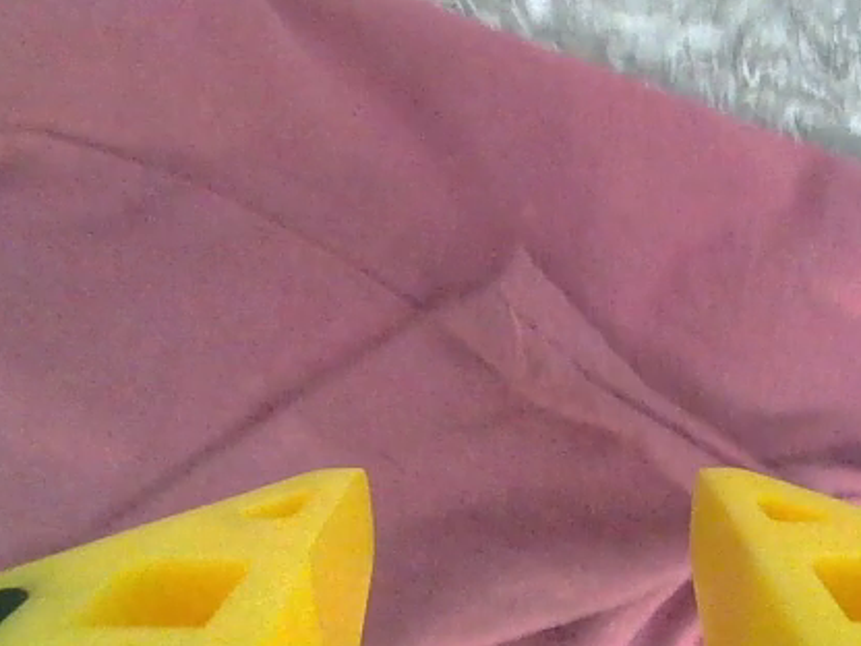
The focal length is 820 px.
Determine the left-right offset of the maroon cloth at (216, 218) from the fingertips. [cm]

Around 5.8 cm left.

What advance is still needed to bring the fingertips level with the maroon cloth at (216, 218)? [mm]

65 mm or so.

